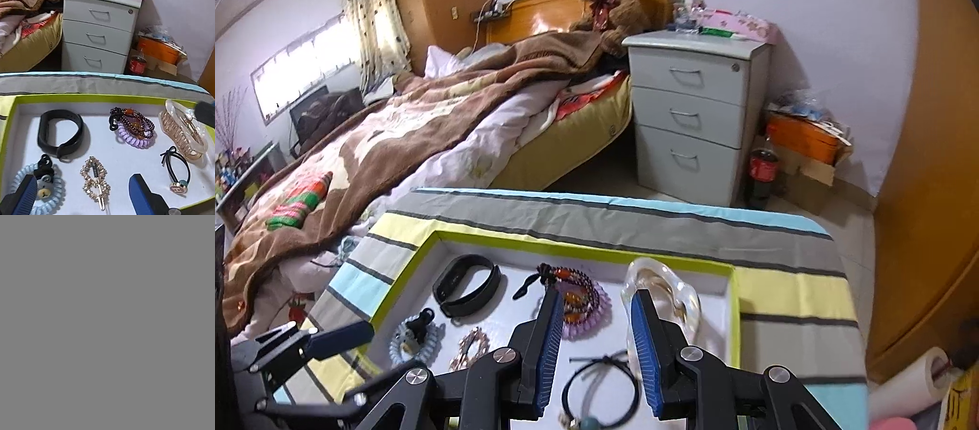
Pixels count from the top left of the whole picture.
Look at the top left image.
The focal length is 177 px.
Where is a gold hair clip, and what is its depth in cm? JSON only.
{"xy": [95, 181], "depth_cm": 18.0}
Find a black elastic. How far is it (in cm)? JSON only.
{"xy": [178, 169], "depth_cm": 19.9}
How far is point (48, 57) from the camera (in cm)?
104.8
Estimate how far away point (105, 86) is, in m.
0.289
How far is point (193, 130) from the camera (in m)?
0.206
